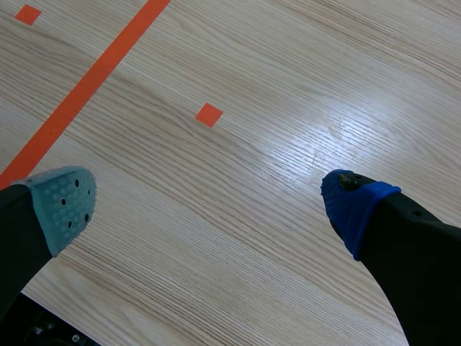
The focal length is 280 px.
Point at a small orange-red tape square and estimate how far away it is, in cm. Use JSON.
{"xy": [209, 114], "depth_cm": 27.5}
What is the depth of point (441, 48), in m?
0.311
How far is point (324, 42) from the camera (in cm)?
30.5
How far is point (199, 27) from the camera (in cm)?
30.2
